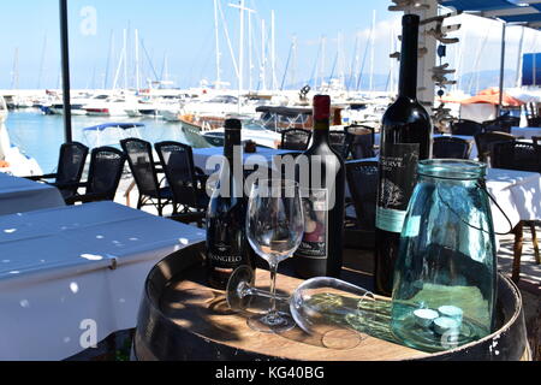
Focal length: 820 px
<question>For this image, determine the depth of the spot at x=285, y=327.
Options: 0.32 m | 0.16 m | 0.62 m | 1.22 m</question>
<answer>1.22 m</answer>
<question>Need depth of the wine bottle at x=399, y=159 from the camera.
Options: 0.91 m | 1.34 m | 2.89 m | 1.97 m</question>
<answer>1.34 m</answer>
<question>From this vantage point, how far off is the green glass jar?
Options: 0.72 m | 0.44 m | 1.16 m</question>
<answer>1.16 m</answer>
